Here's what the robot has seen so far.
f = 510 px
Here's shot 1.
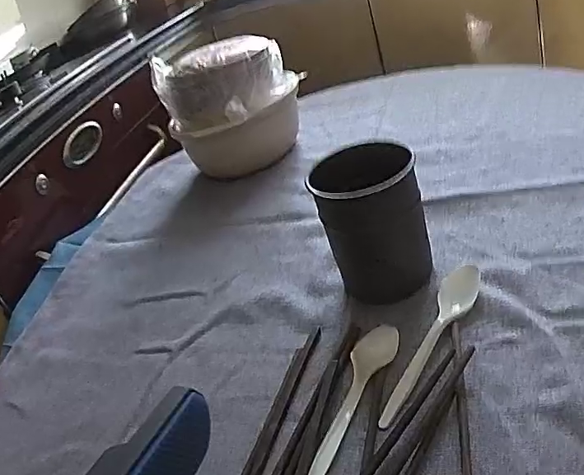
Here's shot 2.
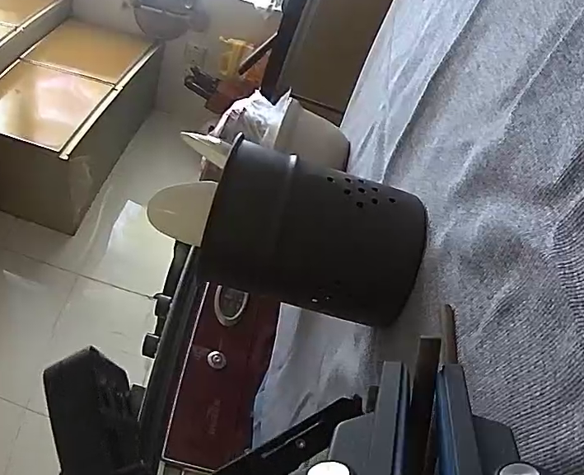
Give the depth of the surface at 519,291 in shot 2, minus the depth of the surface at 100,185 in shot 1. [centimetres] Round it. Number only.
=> -68
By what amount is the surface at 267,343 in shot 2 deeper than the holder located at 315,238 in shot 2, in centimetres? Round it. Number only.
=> 56
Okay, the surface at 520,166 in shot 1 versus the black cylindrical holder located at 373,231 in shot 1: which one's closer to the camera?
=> black cylindrical holder located at 373,231 in shot 1
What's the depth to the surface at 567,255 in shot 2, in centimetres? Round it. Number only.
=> 11
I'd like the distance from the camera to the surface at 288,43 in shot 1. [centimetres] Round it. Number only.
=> 127
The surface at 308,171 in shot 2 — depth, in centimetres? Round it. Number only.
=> 24
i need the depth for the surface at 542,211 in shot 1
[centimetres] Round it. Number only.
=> 41
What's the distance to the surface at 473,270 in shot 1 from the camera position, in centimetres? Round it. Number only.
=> 36
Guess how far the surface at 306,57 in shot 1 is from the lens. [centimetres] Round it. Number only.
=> 128
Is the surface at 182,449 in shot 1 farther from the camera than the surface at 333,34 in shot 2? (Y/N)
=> N
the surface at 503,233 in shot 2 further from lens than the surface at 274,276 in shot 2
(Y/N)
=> N
